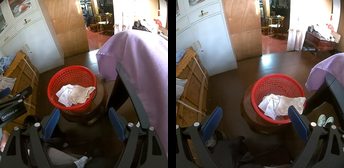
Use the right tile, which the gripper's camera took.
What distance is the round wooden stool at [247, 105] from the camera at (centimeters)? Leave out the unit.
45
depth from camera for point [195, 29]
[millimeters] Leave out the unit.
538
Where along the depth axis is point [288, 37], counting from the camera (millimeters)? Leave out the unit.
1467
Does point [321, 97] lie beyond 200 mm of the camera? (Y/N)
Y.
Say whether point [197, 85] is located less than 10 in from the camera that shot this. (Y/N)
N.
